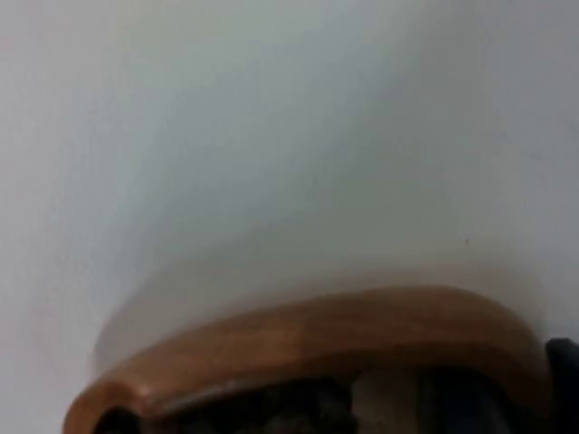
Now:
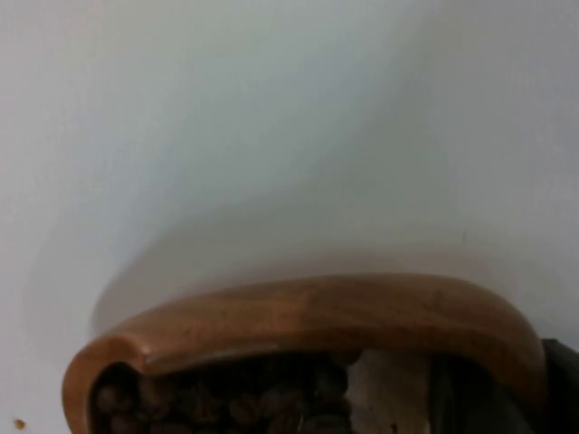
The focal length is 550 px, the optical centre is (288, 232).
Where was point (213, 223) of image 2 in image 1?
[208, 238]
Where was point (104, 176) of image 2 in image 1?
[98, 193]
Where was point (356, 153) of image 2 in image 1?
[350, 165]
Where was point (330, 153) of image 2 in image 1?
[324, 166]
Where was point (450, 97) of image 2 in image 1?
[443, 108]
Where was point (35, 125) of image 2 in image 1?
[29, 143]
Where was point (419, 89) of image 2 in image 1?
[412, 101]
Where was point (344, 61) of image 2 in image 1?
[336, 75]
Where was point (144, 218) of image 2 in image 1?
[139, 234]
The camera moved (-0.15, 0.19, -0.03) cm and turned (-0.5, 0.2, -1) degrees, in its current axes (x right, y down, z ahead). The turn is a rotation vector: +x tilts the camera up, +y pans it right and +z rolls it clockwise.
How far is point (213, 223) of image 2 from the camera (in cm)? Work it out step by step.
In image 1: (208, 238)
Lens distortion: small
With the camera's turn undone = (208, 238) rotated by (0.5, -0.2, 1) degrees = (206, 232)
Parallax in y = 232 − 223 = 9 px, too small to triangulate
Depth ≈ 12.0 cm
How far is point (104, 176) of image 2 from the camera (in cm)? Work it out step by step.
In image 1: (98, 193)
Lens distortion: small
With the camera's turn undone = (98, 193) rotated by (0.5, -0.2, 1) degrees = (96, 185)
Parallax in y = 185 − 176 = 9 px, too small to triangulate
Depth ≈ 11.7 cm
